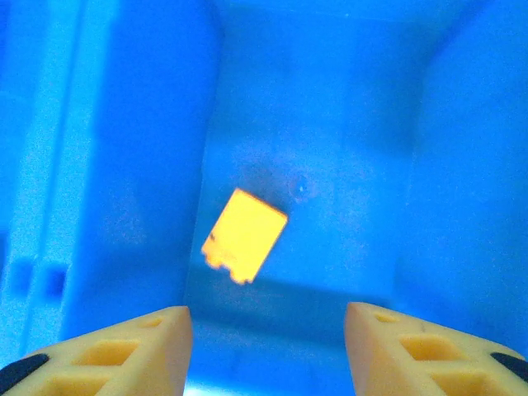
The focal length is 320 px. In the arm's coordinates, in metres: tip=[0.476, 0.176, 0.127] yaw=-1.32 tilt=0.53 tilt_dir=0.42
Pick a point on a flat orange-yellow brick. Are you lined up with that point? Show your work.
Flat orange-yellow brick: at (245, 235)
Spot straight below the gripper: (284, 269)
Gap right in the picture: about -0.019 m
Gap up in the picture: about 0.022 m
Picture right, in the arm's axes = (cos(yaw), sin(yaw)) = (cos(-1.32), sin(-1.32)) = (0.248, -0.969)
Picture up, in the arm's axes = (-sin(yaw), cos(yaw)) = (0.969, 0.248)
Move = gap right * picture right + gap up * picture up = -0.019 * (0.248, -0.969) + 0.022 * (0.969, 0.248) = (0.017, 0.024) m
Goal = tip + move = (0.476, 0.176) + (0.017, 0.024) = (0.493, 0.200) m
Length of the move = sqrt(0.017^2 + 0.024^2) = 0.029 m
Lined up (within 0.02 m)? 0.029 >= 0.02, so no
